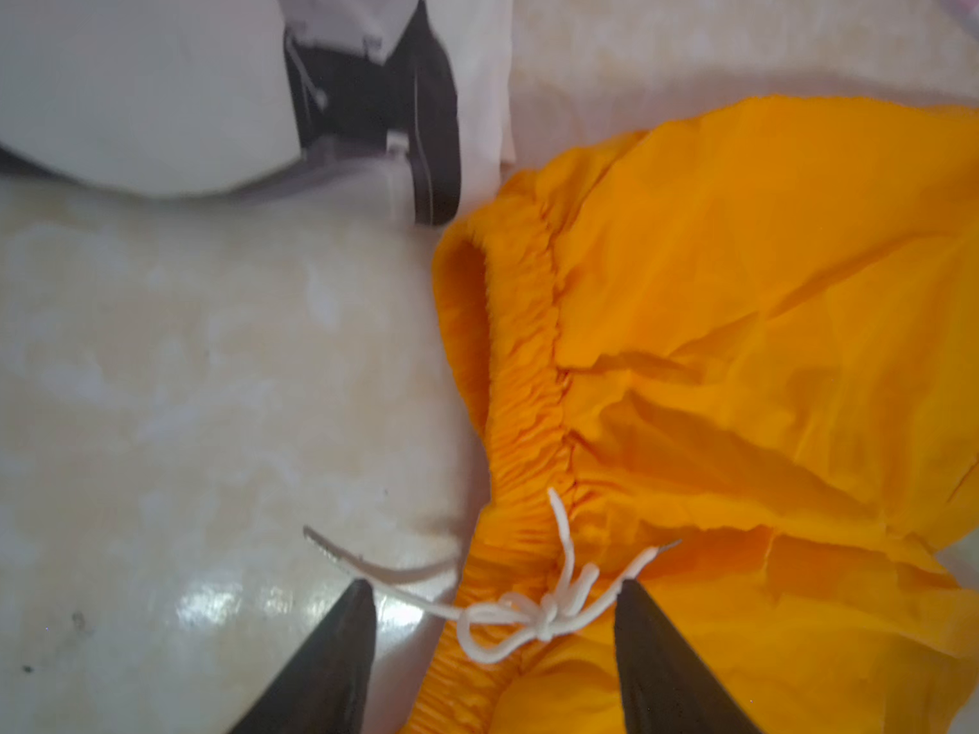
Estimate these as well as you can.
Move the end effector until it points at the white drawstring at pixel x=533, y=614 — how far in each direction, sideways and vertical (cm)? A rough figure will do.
2 cm right / 9 cm down
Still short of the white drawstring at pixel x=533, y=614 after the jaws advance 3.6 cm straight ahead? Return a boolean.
true
